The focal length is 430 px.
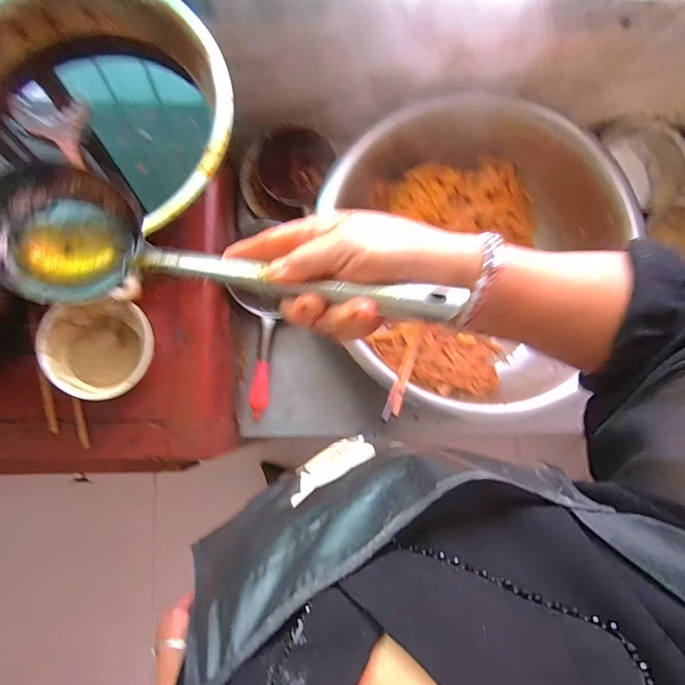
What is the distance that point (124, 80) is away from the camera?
3.546ft

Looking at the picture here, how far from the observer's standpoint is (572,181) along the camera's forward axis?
81.4 centimetres

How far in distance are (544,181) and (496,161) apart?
0.096 meters

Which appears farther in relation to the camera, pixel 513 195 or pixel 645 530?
pixel 513 195

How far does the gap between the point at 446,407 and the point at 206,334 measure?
0.394m

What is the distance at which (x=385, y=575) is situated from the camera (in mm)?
211

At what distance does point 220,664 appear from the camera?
23.0cm

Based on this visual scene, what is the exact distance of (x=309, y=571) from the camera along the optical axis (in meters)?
0.234

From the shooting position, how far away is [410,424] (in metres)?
0.865

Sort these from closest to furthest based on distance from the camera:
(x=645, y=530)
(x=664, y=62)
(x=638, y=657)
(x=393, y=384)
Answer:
(x=638, y=657) < (x=645, y=530) < (x=393, y=384) < (x=664, y=62)

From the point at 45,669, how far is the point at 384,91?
201.1cm

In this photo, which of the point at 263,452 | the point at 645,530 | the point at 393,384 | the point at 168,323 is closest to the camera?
the point at 645,530

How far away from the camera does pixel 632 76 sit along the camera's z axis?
783 mm

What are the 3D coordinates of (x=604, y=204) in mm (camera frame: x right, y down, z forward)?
(447, -233, 793)

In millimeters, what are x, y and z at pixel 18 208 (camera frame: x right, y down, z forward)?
(-272, -111, 349)

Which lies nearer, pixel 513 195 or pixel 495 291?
pixel 495 291

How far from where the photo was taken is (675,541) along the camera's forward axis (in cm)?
18.8

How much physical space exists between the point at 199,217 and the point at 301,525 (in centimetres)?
48.9

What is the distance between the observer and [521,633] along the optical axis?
0.174m

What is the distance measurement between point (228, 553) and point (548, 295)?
1.110 ft

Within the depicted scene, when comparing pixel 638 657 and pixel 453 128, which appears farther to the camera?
pixel 453 128

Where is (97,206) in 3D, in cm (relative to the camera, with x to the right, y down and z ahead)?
(-21.7, -11.8, 37.3)

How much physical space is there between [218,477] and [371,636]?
1413mm
